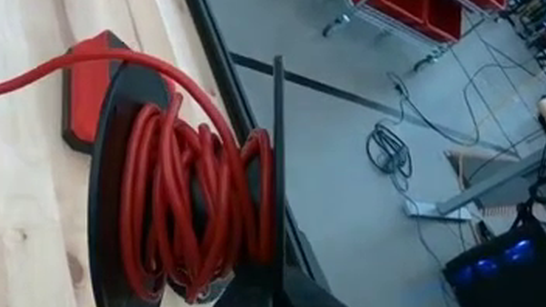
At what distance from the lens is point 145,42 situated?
55.7 centimetres

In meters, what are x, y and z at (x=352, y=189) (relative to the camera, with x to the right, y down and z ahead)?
(0.360, 0.172, 2.345)

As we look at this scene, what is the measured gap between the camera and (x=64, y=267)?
1.118 ft

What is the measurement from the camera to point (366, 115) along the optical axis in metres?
2.908

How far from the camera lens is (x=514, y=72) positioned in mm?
5475

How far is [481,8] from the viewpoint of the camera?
3.593m

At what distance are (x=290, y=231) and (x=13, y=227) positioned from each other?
0.894ft

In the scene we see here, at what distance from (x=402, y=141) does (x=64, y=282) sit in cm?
284.9

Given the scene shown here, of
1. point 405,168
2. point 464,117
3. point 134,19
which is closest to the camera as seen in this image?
point 134,19

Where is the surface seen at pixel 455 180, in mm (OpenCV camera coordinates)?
(1135, 178, 3266)

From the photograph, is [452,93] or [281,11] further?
[452,93]

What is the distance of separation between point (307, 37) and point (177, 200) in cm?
294.2

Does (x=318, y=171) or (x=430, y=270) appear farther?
(x=430, y=270)

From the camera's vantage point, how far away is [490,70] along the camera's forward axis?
5.204 metres

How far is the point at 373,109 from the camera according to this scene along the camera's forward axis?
9.952 feet

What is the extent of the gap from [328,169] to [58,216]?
1.986 meters

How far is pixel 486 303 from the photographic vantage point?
234.7 centimetres

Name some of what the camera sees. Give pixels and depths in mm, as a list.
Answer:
- reel [179,205]: 103 mm
